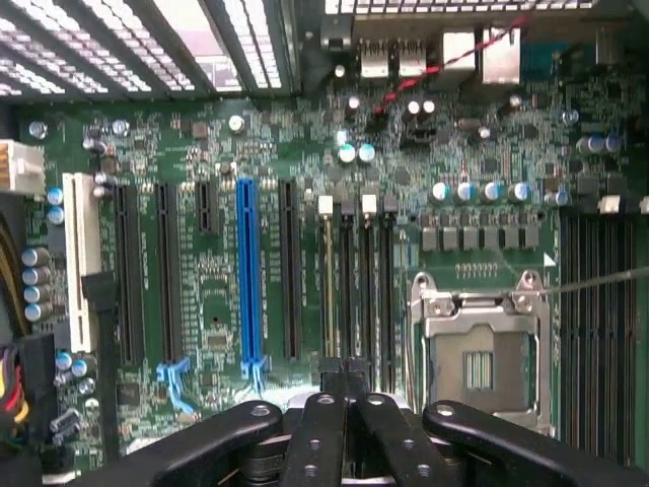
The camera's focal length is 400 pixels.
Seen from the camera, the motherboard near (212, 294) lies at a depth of 20.5 cm.
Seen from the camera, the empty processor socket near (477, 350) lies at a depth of 20.4 cm.
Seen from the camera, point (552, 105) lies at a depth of 20.4 cm.
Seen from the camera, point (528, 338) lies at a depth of 20.6 cm.
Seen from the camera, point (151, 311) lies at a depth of 20.5 cm.
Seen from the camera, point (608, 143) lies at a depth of 19.7 cm.
